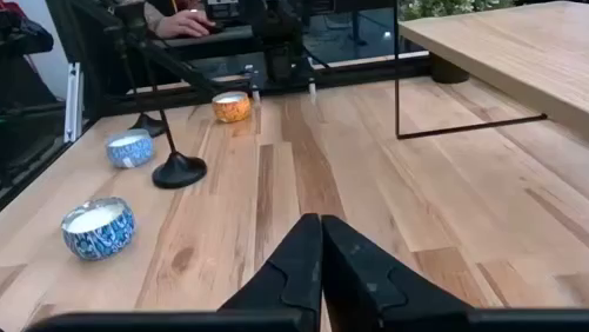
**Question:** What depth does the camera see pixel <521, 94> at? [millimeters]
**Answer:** 228 millimeters.

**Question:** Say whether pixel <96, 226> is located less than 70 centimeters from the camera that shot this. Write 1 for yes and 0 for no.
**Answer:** 1

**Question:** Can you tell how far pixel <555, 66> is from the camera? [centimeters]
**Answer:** 24.5 centimeters.

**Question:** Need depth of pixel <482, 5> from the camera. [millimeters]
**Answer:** 560 millimeters.

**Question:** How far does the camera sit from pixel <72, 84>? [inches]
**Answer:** 26.3 inches.

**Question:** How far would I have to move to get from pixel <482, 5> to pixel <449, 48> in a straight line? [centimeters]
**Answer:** 31.6 centimeters.

